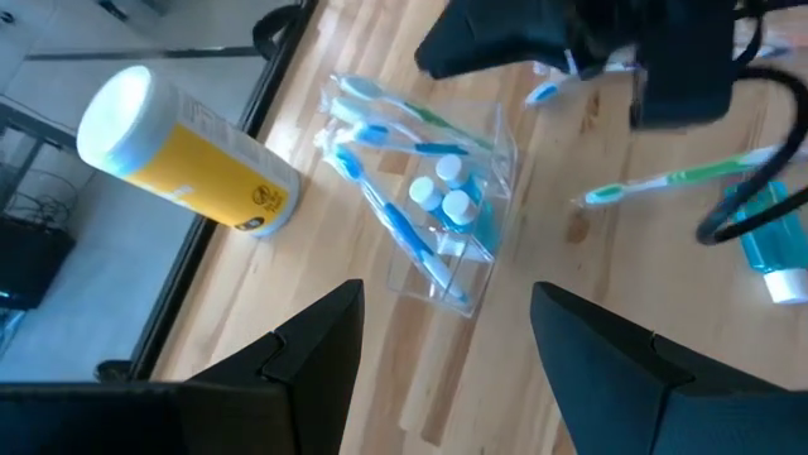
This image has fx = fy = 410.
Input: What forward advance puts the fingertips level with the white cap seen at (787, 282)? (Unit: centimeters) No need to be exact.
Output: around 15 centimeters
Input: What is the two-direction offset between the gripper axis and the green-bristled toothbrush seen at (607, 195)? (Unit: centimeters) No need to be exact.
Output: right 16 centimeters, then down 4 centimeters
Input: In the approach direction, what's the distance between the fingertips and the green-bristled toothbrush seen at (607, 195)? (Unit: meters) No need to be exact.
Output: around 0.24 meters
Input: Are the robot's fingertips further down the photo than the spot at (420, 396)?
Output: no
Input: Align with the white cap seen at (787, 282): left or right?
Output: right
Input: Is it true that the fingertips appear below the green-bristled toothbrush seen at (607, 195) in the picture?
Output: yes
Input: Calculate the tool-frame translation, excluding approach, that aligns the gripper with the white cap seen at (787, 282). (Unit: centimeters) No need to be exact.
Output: right 25 centimeters, then down 7 centimeters
